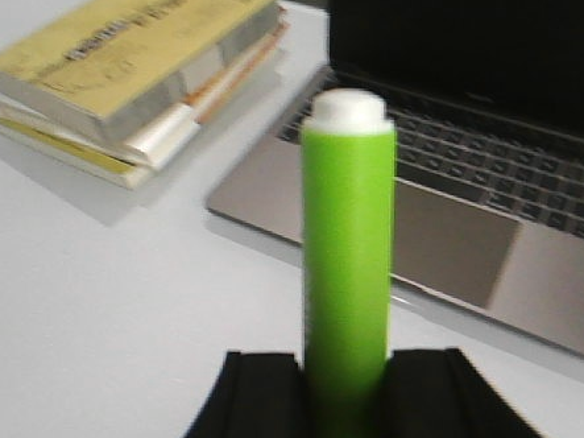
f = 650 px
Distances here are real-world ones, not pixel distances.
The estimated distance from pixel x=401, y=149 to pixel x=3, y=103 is 327 mm.
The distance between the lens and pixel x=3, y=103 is 552 mm.
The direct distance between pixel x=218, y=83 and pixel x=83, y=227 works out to 163 mm.
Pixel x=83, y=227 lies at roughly 495 mm from the camera.
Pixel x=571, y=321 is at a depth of 400 mm.
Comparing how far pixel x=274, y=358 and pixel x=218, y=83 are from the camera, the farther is pixel x=218, y=83.
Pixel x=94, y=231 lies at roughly 491 mm from the camera.
